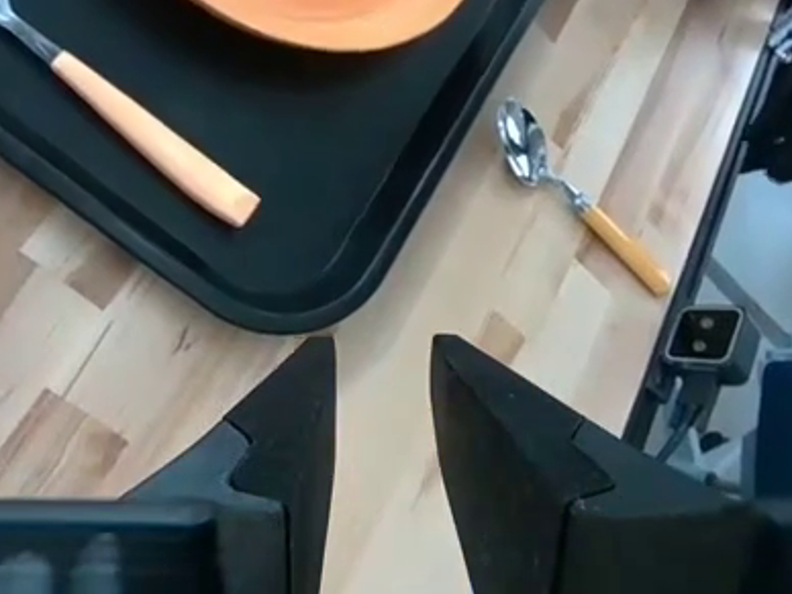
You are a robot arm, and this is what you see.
In photo terms, if a rope tied to the deeper orange handle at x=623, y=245 is pulled leftwards, does the deeper orange handle move away from the centre or toward the centre?
toward the centre

If you cut the photo in half but wanted to keep the deeper orange handle, which half would you throw away, right or left?
left

